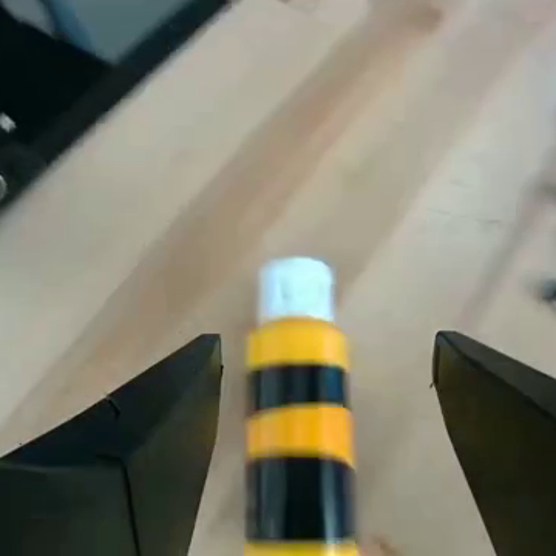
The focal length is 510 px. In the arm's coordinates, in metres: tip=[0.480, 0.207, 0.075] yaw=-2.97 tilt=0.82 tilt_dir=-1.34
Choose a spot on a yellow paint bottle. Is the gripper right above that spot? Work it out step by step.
Yellow paint bottle: pixel (298, 425)
Going straight down, the gripper lands at: (332, 405)
Gap right in the image ≈ -0.010 m
Gap up in the image ≈ -0.005 m
Image right, in the arm's axes = (cos(yaw), sin(yaw)) = (cos(-2.97), sin(-2.97)) = (-0.985, -0.171)
Image up, in the arm's axes = (-sin(yaw), cos(yaw)) = (0.171, -0.985)
Move = gap right * image right + gap up * image up = -0.010 * (-0.985, -0.171) + (-0.005) * (0.171, -0.985) = (0.009, 0.007) m
Goal = tip + move = (0.480, 0.207) + (0.009, 0.007) = (0.489, 0.214) m
Length of the move = sqrt(0.009^2 + 0.007^2) = 0.011 m
Lined up (within 0.02 m)? 0.011 < 0.02, so yes
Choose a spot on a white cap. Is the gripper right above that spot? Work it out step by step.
White cap: pixel (298, 277)
Going straight down, the gripper lands at: (332, 405)
Gap right in the image ≈ -0.010 m
Gap up in the image ≈ 0.043 m
Image right, in the arm's axes = (cos(yaw), sin(yaw)) = (cos(-2.97), sin(-2.97)) = (-0.985, -0.171)
Image up, in the arm's axes = (-sin(yaw), cos(yaw)) = (0.171, -0.985)
Move = gap right * image right + gap up * image up = -0.010 * (-0.985, -0.171) + 0.043 * (0.171, -0.985) = (0.017, -0.041) m
Goal = tip + move = (0.480, 0.207) + (0.017, -0.041) = (0.497, 0.166) m
Length of the move = sqrt(0.017^2 + (-0.041)^2) = 0.044 m
Lined up (within 0.02 m)? 0.044 >= 0.02, so no
